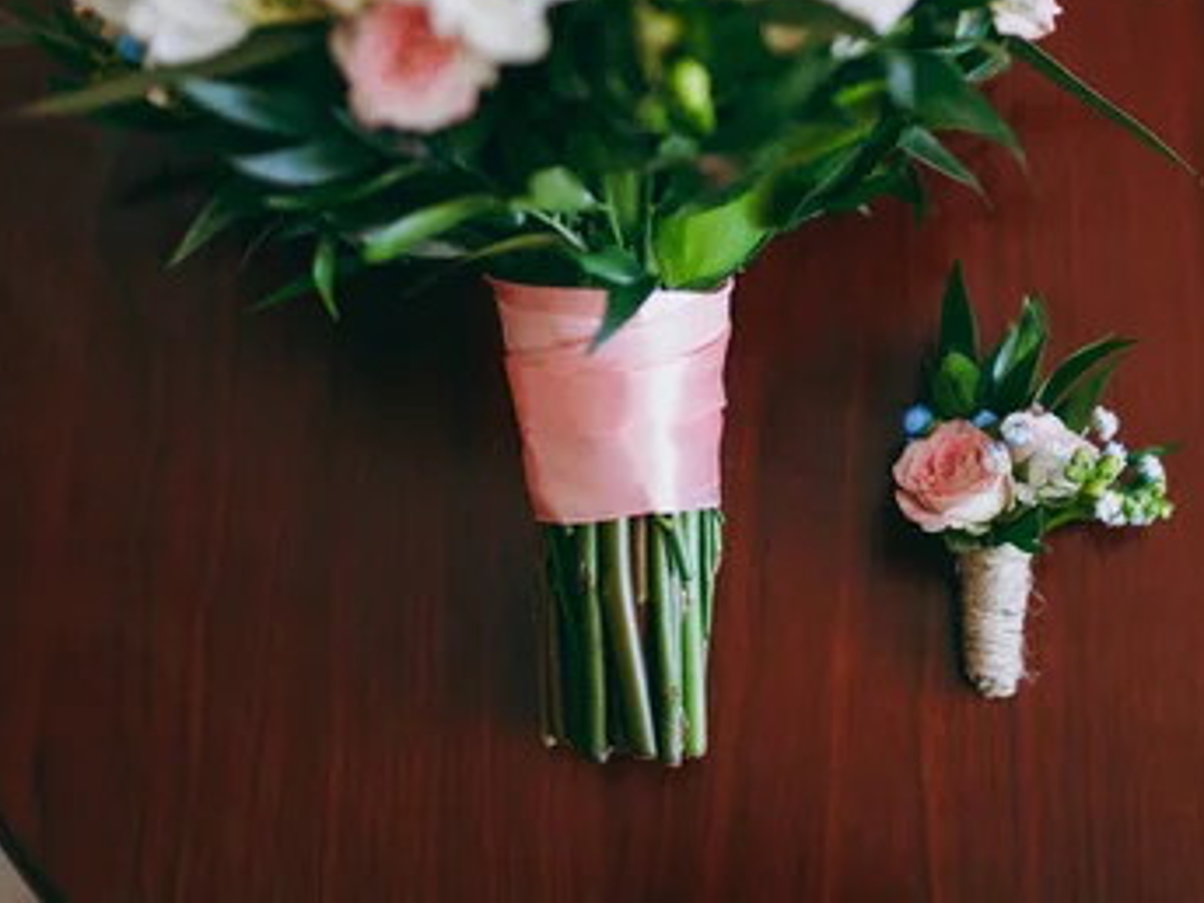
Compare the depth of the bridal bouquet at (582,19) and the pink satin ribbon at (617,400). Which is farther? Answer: The pink satin ribbon.
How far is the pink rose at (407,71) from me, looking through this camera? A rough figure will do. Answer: 73 centimeters.
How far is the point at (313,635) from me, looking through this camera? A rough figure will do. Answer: 94 centimeters.
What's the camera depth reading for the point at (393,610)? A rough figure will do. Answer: 95 centimeters.
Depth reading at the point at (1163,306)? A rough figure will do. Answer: 98 centimeters.
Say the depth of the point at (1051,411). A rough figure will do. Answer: 95 centimeters.
